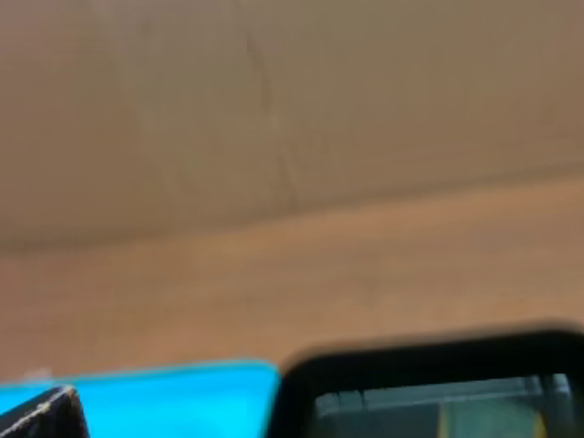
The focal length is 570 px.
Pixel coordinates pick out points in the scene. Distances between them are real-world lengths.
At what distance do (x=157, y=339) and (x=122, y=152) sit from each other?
0.269 metres

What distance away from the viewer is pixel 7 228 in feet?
2.526

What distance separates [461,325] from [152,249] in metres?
0.399

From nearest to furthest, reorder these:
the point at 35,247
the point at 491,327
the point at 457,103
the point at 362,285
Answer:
the point at 491,327
the point at 362,285
the point at 457,103
the point at 35,247

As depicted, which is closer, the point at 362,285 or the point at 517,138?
the point at 362,285

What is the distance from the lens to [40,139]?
695 mm

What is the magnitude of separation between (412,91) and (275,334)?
29.3cm

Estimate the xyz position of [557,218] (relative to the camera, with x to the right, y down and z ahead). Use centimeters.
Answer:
(25.0, -0.1, 50.7)

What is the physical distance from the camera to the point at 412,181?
62.9cm

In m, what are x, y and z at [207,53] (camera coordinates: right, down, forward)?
(-0.087, -0.175, 0.605)

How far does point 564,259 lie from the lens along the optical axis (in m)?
0.444

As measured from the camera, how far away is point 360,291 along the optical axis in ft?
1.590

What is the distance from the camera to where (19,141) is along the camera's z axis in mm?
702

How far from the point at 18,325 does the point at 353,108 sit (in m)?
0.405

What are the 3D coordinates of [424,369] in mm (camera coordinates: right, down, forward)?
(83, 92, 341)

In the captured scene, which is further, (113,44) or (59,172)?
(59,172)

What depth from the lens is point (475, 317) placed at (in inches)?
16.14

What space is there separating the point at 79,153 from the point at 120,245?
120 mm

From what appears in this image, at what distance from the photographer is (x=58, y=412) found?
3.60 inches

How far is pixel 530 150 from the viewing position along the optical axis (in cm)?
58.5

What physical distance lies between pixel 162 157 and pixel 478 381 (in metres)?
0.462

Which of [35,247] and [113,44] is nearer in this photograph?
[113,44]

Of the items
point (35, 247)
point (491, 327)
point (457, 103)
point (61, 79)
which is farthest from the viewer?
point (35, 247)
